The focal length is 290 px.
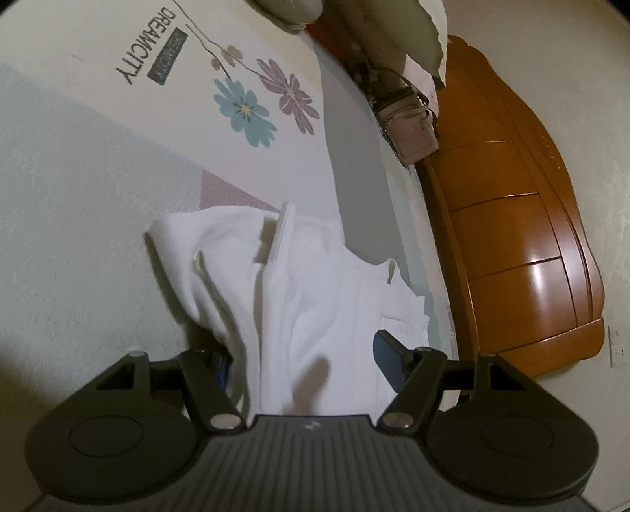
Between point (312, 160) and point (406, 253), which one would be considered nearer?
point (312, 160)

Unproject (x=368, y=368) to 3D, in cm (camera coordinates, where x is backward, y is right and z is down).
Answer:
(-21.9, 4.2, 7.8)

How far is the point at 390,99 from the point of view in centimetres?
65.2

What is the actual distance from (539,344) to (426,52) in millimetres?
899

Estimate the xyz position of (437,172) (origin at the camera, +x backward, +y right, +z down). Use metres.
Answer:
(-1.007, 0.465, -0.360)

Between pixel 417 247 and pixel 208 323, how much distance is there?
0.566 m

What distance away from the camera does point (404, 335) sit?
1.065 feet

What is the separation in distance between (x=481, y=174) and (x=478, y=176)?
0.055 ft

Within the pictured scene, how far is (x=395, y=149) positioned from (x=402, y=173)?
80mm

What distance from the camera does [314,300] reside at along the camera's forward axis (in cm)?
17.9

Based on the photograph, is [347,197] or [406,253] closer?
[347,197]

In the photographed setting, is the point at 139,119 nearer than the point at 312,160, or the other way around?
the point at 139,119

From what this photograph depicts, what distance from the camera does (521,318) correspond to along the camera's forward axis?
769 mm

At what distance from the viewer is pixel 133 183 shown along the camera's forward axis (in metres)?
0.107

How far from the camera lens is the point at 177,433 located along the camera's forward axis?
0.053 metres

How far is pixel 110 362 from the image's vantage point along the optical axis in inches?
3.18

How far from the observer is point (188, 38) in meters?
0.154

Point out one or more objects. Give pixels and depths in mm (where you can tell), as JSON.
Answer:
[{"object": "white T-shirt", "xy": [299, 284]}, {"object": "wooden headboard", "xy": [512, 220], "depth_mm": 857}, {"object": "flowered bedsheet", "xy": [244, 106], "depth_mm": 200}]
